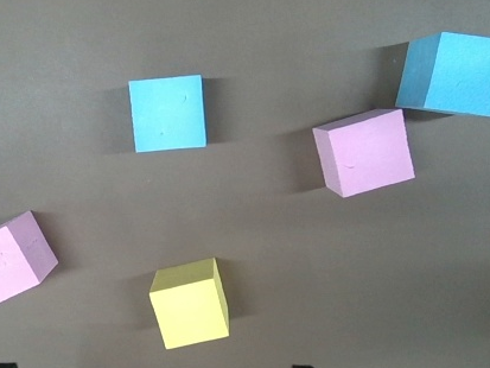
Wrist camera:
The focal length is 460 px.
Prompt: Distance of the yellow cube seen at column 188, row 300 relative to the pink block seen at column 8, row 260?
Response: 17.1 cm

Prompt: Planning a pinch grasp on the yellow cube seen at column 188, row 300: how wide is it?
Response: 6.6 cm

Prompt: Can you see whether the light blue block seen at column 455, row 73 or the pink block seen at column 8, row 260 is farther from the camera?
Response: The pink block

